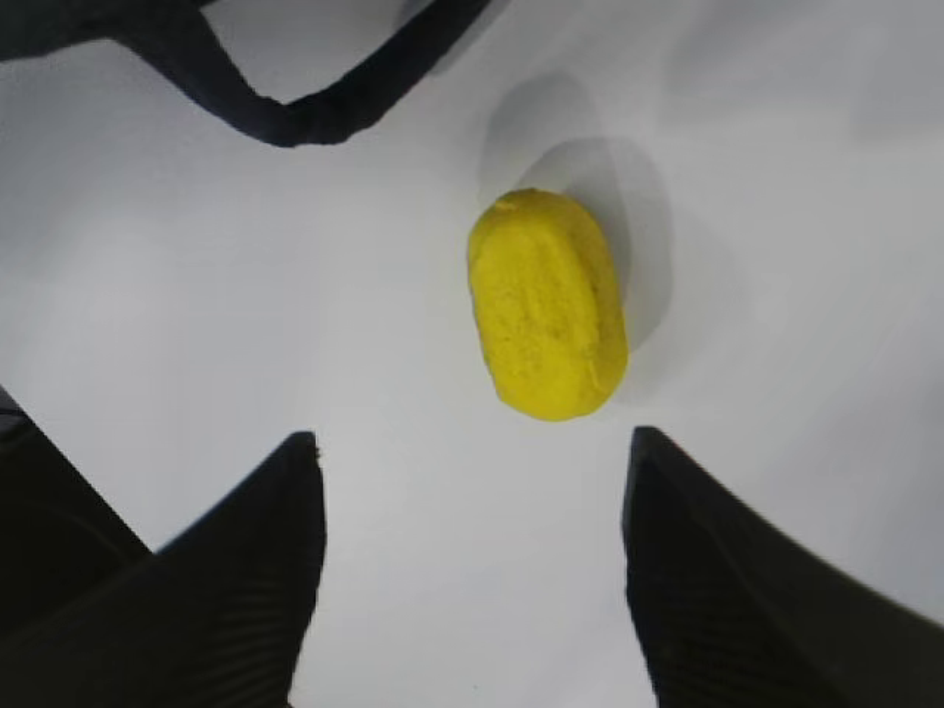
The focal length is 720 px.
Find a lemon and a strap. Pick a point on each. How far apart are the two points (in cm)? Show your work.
Lemon: at (546, 304), depth: about 19.4 cm
Strap: at (295, 115), depth: about 18.3 cm
Offset in the image plane: about 8.0 cm
Depth offset = 19.4 - 18.3 = 1.1 cm
Straight-line distance = sqrt(offset in the image plane^2 + depth offset^2) = sqrt(8.0^2 + 1.1^2) = 8.1 cm
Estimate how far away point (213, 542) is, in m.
0.086
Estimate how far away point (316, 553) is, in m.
0.114
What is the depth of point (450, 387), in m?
0.251
